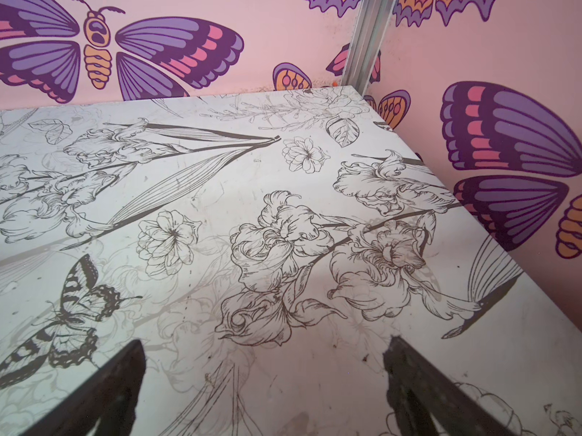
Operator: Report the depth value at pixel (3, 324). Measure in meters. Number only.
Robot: 0.148
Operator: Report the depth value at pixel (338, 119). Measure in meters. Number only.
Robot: 0.359
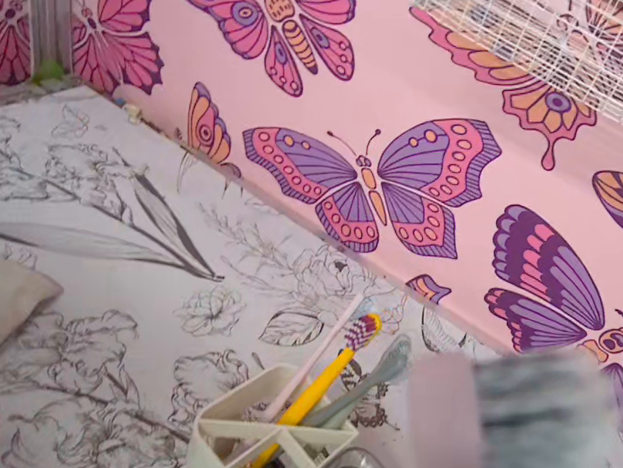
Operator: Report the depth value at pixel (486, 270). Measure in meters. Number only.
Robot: 0.585
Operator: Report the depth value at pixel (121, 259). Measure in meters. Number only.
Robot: 0.567
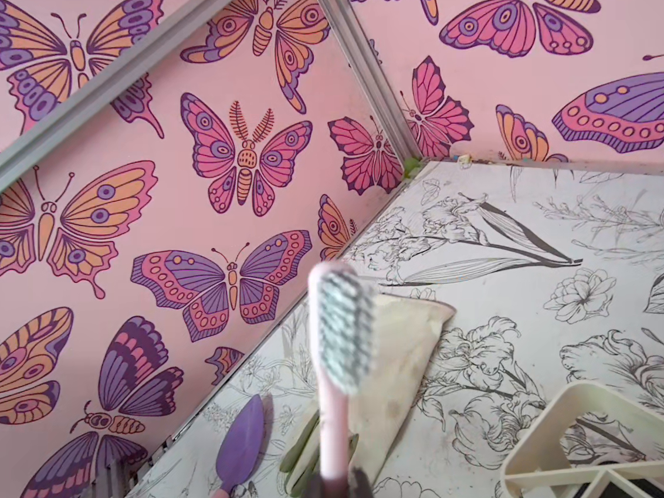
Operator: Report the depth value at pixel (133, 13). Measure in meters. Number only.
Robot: 0.532
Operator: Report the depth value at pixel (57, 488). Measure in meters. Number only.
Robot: 0.587
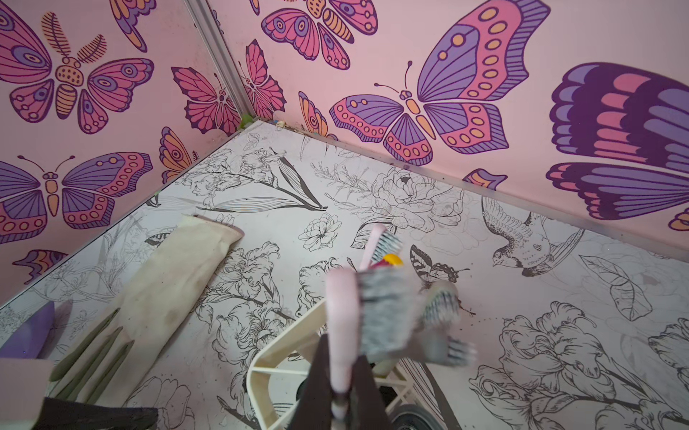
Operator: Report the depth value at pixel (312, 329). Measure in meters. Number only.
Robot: 0.173
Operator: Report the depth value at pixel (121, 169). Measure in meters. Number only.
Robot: 0.501
